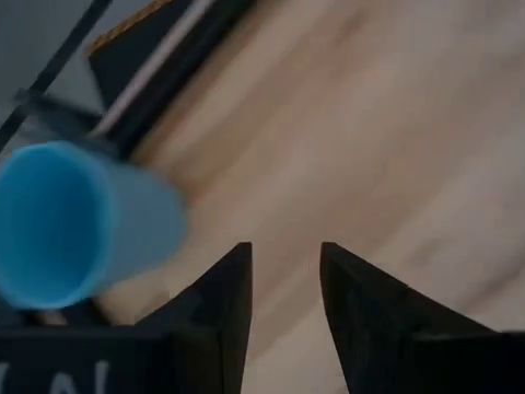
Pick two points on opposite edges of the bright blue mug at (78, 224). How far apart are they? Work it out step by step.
Real size ≈ 8.5 cm
Opposite edges: (44, 143), (105, 285)
Size in pixels = √((105 − 44)² + (285 − 143)²) = 155 px
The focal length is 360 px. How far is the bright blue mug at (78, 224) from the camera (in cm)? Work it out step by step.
Distance = focal length × real size / size in pixels = 360 × 8.5 / 155 = 19.7 cm
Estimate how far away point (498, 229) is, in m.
0.201
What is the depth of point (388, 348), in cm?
6.3
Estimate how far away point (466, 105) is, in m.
0.208
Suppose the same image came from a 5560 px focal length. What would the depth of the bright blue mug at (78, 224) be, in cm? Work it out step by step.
Distance = focal length × real size / size in pixels = 5560 × 8.5 / 155 = 304.9 cm
